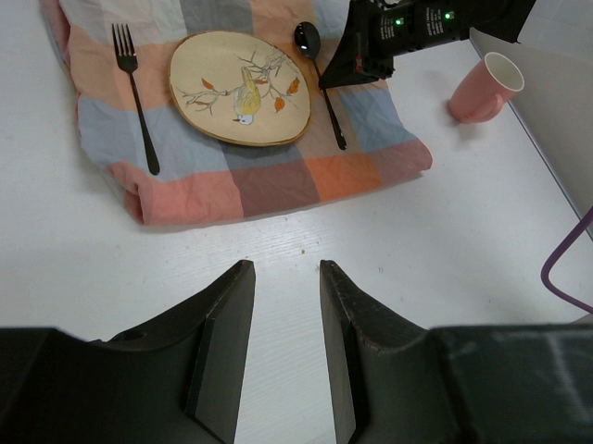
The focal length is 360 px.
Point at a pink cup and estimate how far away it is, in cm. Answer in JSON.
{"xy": [484, 88], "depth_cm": 58.7}
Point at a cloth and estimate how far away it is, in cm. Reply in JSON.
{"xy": [270, 180], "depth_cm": 45.0}
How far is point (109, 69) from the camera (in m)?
0.431
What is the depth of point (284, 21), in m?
0.549
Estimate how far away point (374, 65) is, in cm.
47.5
